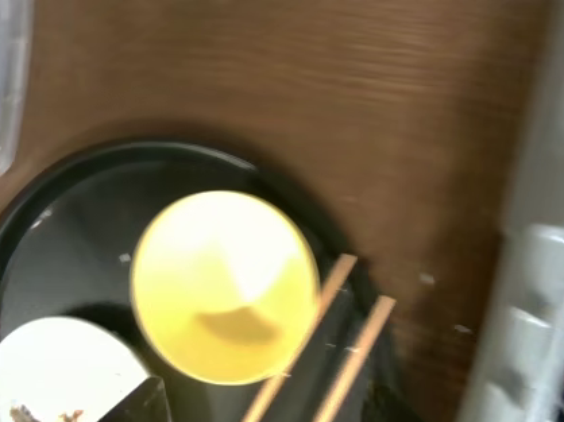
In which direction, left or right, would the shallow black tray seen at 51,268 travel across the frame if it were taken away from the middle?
left
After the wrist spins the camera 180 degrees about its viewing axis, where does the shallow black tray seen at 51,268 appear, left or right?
right
